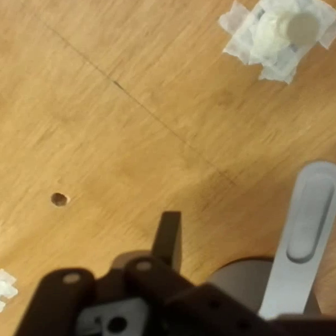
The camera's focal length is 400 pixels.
measured depth of the handle @ (306, 226) (metres): 0.159
less depth (the spot at (95, 284) vs the spot at (317, 68)): spot at (95, 284)
the spot at (286, 156) observed depth (metres): 0.206
depth reading for the spot at (25, 113) (metres): 0.221
viewer distance to the spot at (131, 116) (metres): 0.211
sensor-to-spot at (225, 53) distance (metres): 0.188
